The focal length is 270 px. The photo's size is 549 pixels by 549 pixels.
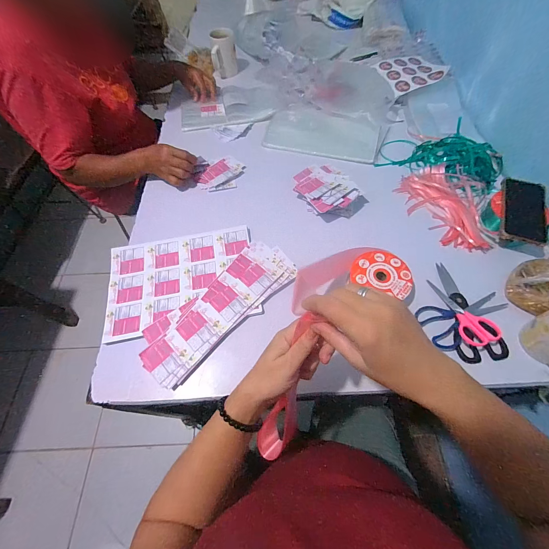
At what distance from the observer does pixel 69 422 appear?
1.133 metres

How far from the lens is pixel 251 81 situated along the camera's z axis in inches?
36.60

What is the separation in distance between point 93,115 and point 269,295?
0.648 m

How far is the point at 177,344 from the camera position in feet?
1.566

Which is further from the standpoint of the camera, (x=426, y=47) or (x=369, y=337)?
(x=426, y=47)

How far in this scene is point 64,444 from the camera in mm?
1101

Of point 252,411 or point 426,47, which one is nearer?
point 252,411

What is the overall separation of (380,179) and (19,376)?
5.585 ft

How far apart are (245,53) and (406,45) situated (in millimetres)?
603

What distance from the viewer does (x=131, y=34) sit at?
84.2cm

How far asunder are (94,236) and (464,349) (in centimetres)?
203.5

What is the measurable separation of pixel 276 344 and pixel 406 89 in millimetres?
923

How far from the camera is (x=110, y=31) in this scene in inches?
31.28

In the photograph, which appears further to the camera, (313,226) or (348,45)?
(348,45)

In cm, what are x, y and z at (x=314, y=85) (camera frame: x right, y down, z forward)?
(11.9, -56.1, 79.1)

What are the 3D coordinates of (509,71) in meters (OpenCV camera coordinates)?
(0.588, -0.507, 0.666)

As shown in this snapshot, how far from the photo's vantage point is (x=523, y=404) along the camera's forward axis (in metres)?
0.643

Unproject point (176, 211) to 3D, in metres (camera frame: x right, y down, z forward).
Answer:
(-0.241, -0.155, 0.656)

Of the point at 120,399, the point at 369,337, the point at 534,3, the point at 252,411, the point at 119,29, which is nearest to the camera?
the point at 369,337

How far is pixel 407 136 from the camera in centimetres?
76.1

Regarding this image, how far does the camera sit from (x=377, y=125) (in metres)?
0.766

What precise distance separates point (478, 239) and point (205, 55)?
1.066 meters

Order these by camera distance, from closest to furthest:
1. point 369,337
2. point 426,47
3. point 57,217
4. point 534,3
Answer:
point 369,337 → point 534,3 → point 426,47 → point 57,217
